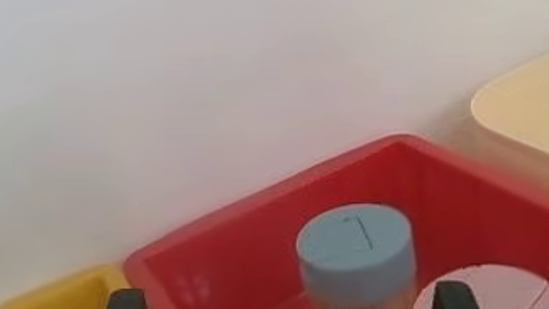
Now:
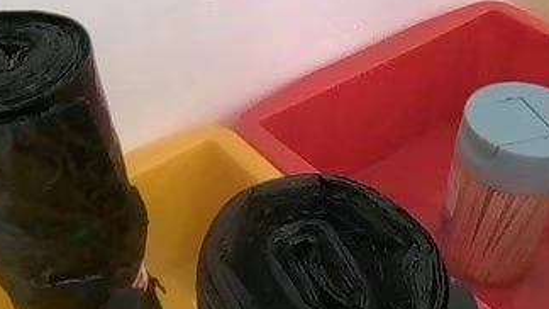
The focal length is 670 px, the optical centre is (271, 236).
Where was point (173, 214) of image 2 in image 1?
out of view
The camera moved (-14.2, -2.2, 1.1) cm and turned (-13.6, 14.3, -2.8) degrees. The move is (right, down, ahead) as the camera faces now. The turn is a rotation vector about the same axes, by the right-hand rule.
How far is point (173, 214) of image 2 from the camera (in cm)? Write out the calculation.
Same point in image 1: out of view, so can't triangulate
Depth by eye ≈ 30.3 cm
